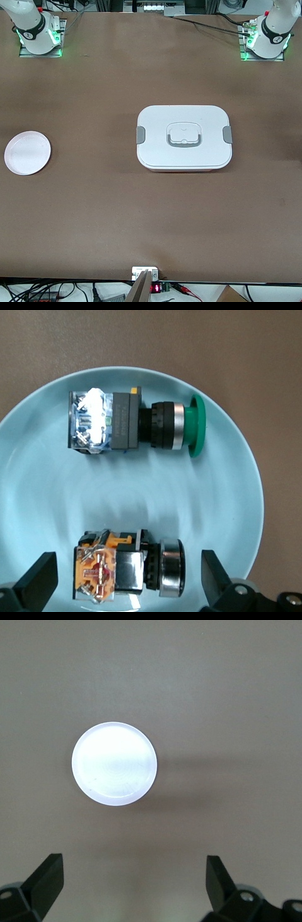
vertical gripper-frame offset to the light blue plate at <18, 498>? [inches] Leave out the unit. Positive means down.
-1.5
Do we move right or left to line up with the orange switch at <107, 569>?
left
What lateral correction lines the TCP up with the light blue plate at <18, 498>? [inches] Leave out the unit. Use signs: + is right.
-3.0
